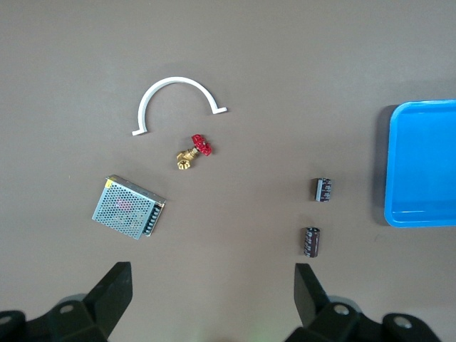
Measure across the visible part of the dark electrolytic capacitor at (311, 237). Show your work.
Physical size ≈ 6.7 cm
Edges: (310, 256), (313, 227)
Apparent size = √((313 - 310)² + (256 - 227)²) = 29 px
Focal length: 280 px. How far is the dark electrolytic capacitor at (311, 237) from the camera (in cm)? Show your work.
Distance = focal length × physical size / apparent size = 280 × 6.7 / 29 = 64.7 cm
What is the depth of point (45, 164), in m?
0.60
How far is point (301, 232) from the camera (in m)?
0.63
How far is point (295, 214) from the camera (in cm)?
61.9
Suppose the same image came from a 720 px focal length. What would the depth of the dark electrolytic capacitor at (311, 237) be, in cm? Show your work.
Distance = focal length × physical size / apparent size = 720 × 6.7 / 29 = 166.3 cm
